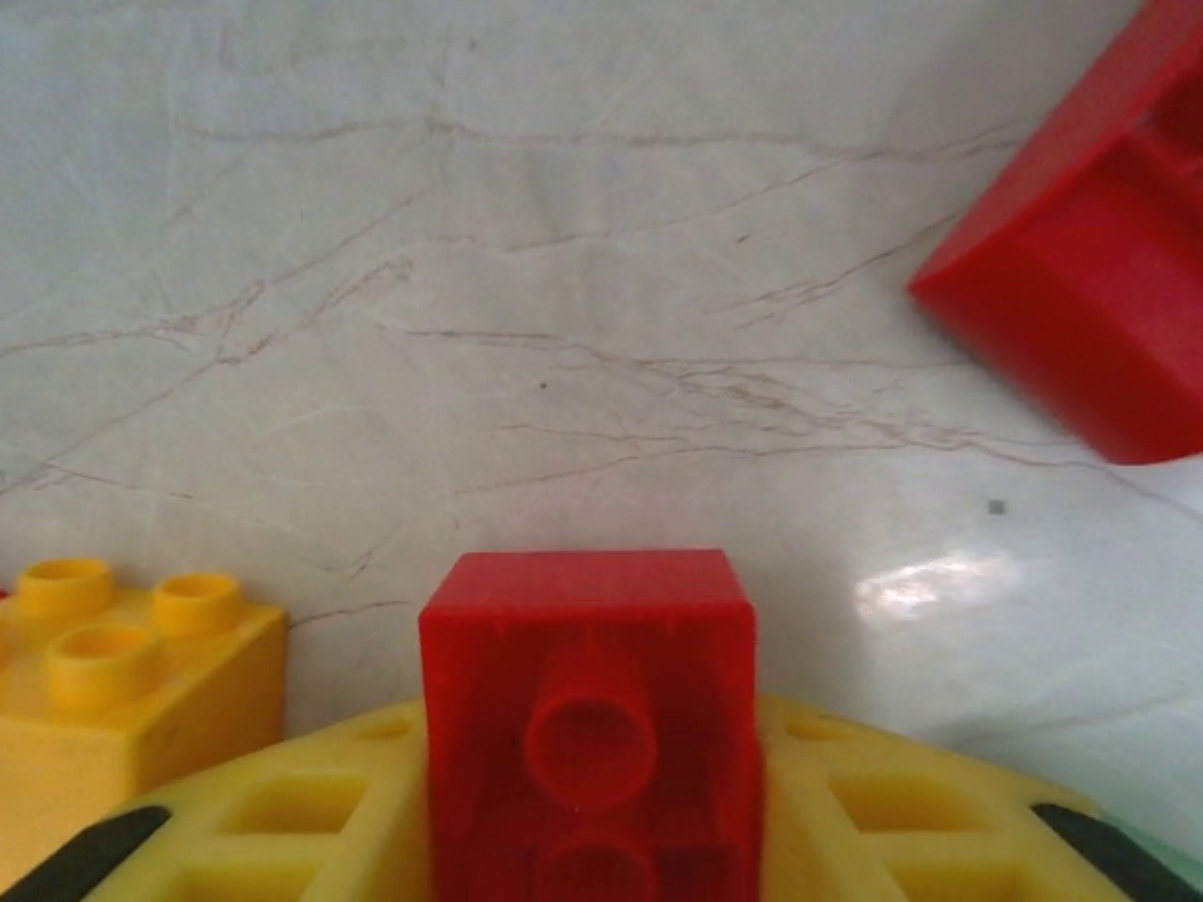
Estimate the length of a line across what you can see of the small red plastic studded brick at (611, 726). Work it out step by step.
Real size ~ 3.2 cm
Edges: (429, 726), (752, 726)
Size in the image = 752 - 429 = 323 px
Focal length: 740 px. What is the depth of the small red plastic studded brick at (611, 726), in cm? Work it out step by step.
Depth = focal length * real size / size in the image = 740 * 3.2 / 323 = 7.3 cm
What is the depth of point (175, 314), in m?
0.089
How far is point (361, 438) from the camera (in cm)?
9.1
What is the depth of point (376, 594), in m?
0.094
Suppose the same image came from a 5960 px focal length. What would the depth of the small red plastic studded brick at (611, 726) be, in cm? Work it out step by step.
Depth = focal length * real size / size in the image = 5960 * 3.2 / 323 = 59.0 cm
